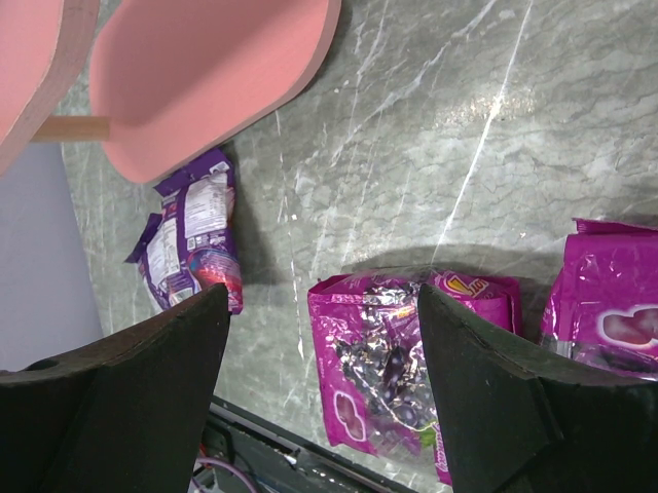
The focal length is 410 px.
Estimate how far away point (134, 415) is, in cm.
8.0
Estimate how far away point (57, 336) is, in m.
0.710
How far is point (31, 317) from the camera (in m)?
0.676
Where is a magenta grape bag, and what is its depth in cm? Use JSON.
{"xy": [377, 401], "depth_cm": 27.7}
